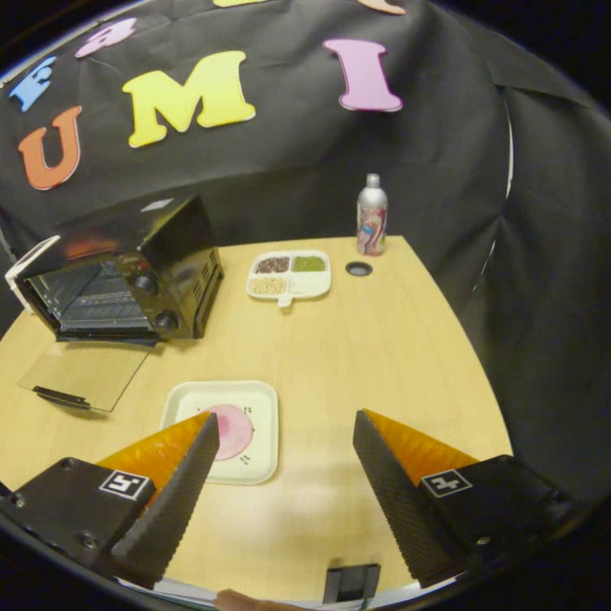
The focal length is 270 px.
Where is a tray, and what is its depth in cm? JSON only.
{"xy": [308, 285], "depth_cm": 47.6}
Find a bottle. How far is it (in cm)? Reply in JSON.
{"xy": [372, 202], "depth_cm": 45.9}
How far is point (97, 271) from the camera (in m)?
0.536
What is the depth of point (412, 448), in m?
0.096
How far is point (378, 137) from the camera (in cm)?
50.3
